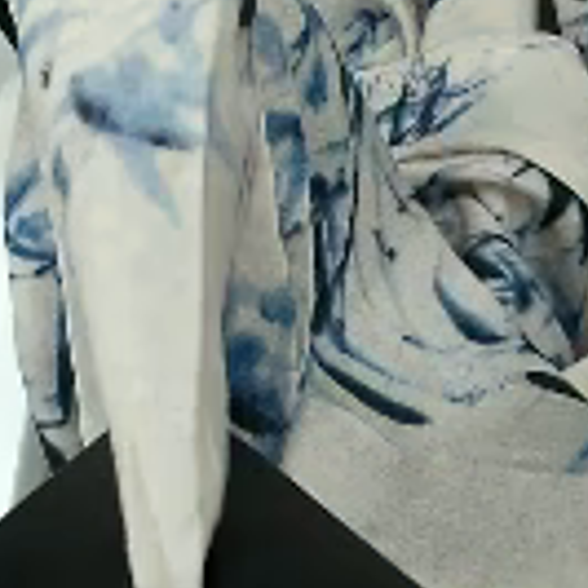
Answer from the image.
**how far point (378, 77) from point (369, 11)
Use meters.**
~0.065 m.

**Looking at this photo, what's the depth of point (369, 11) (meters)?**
~0.450 m.

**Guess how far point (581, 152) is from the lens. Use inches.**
~13.2 in.

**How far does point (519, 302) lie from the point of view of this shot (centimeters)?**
~31.5 cm.

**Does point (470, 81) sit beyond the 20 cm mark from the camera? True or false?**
True.

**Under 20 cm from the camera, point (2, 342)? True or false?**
False.

